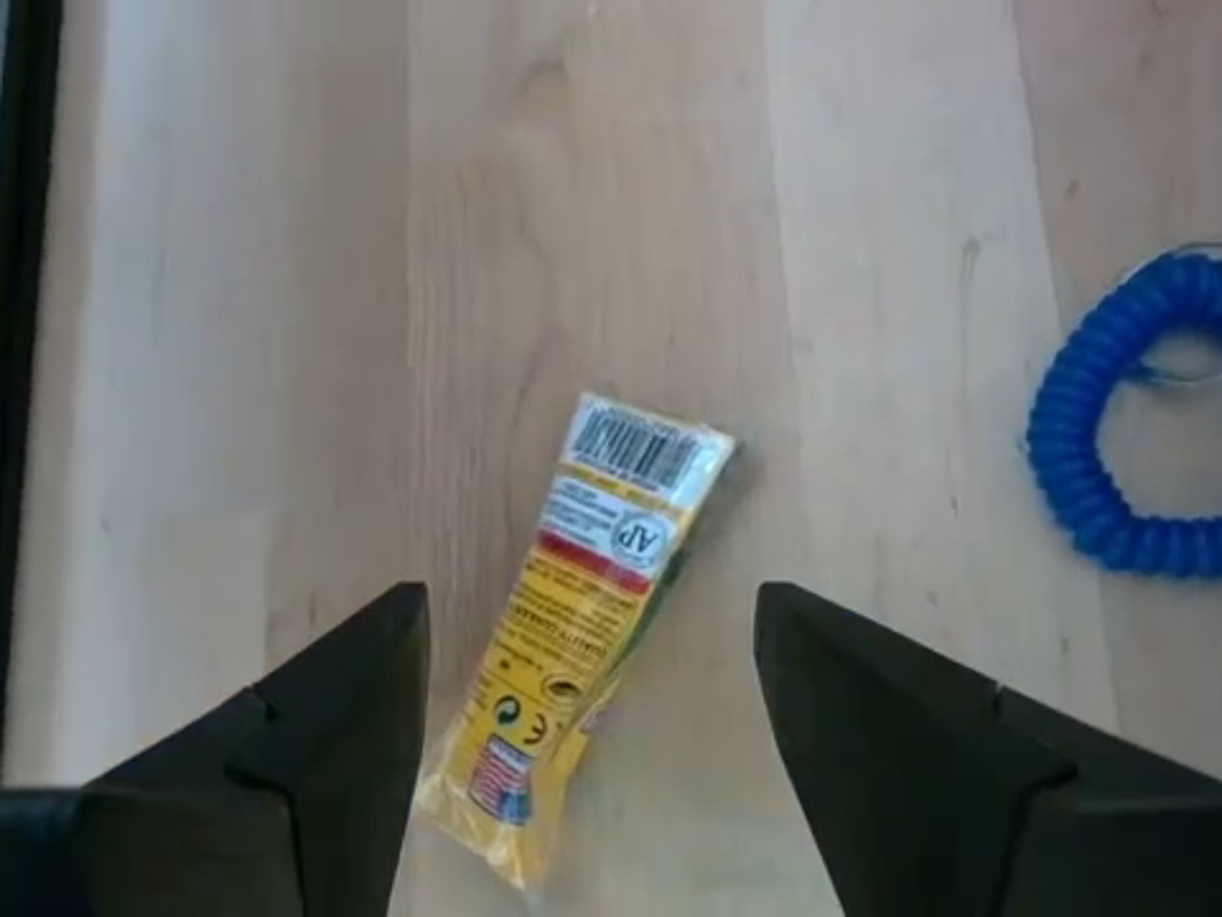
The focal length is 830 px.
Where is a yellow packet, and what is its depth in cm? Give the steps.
Pixel: (579, 625)
Edges: (468, 845), (661, 416)
Apparent size = sqrt((661 - 468)**2 + (845 - 416)**2) = 470 px
Actual size ~ 9.4 cm
Depth = focal length * actual size / apparent size = 830 * 9.4 / 470 = 16.6 cm
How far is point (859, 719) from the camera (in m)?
0.080
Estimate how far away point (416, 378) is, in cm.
20.6
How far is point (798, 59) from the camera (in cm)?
17.3
